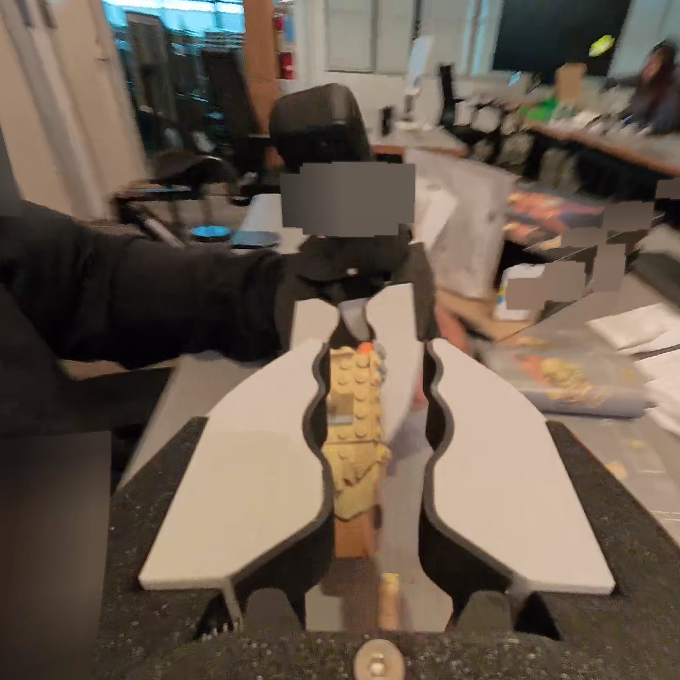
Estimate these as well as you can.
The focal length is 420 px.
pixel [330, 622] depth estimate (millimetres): 208
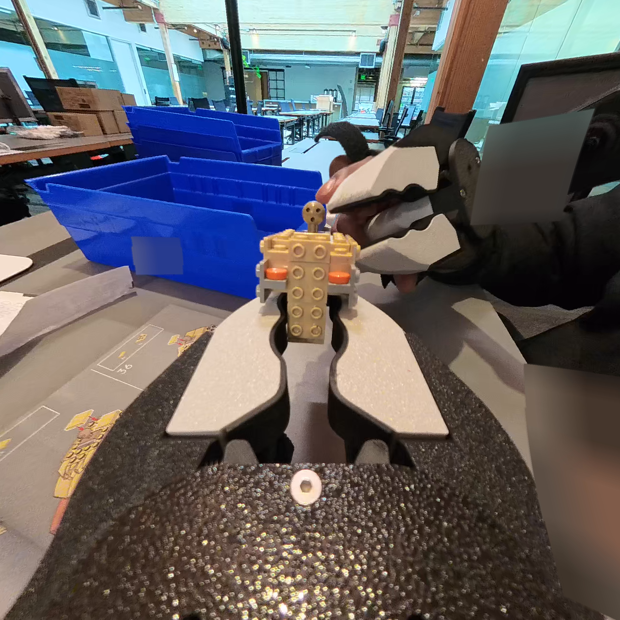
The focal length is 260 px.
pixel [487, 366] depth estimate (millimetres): 237
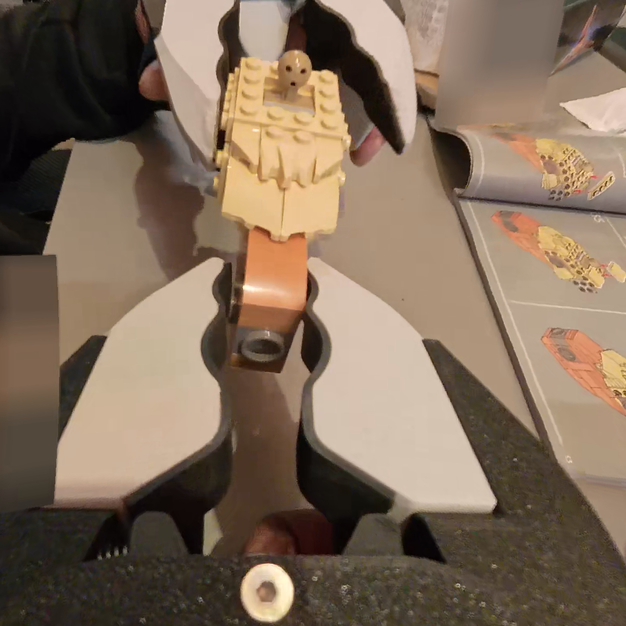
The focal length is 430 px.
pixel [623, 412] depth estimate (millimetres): 226
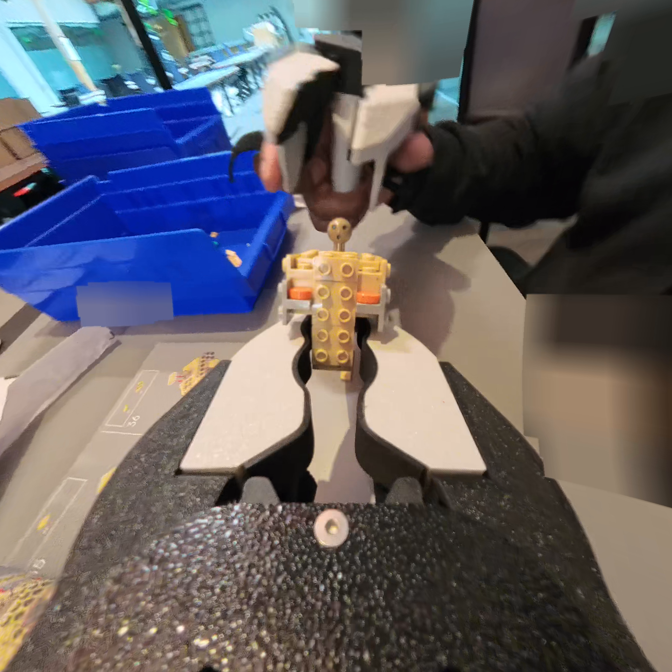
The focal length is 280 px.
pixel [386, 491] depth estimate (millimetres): 171
